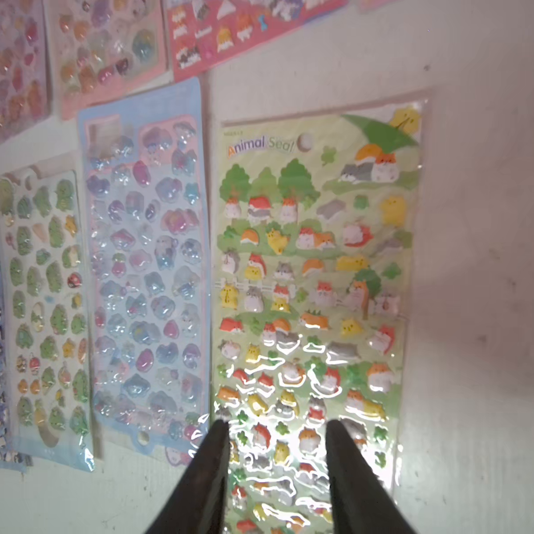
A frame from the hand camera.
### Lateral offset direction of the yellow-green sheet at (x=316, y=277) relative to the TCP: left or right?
right

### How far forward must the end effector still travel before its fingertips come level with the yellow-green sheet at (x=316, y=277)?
about 2.5 in

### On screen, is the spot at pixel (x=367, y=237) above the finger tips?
yes

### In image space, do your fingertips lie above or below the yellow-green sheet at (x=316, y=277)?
below

